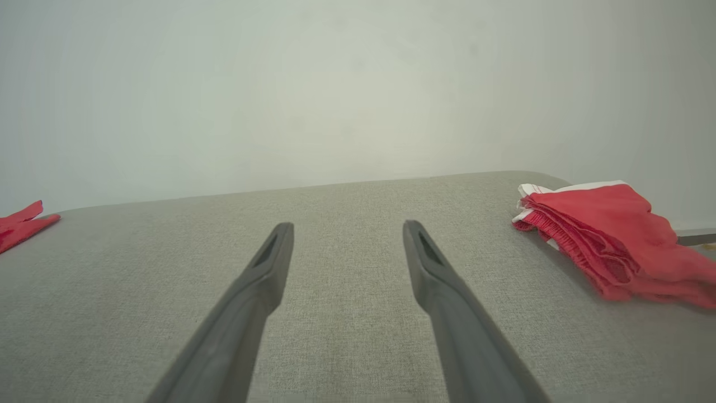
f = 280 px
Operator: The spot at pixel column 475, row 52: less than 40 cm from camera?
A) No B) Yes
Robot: A
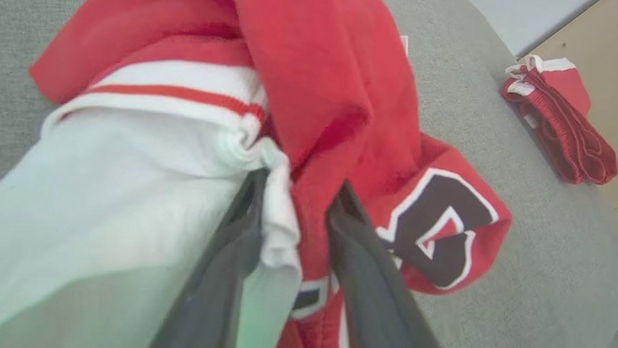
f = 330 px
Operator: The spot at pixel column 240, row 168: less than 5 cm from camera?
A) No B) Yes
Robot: A
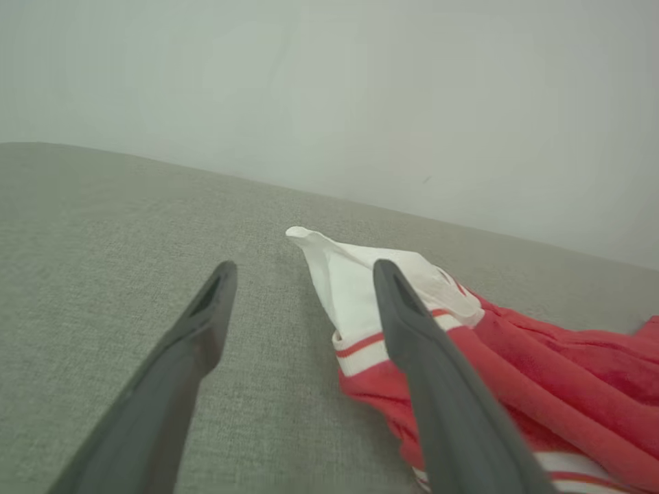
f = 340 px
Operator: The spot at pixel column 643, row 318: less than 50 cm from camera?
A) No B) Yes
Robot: B
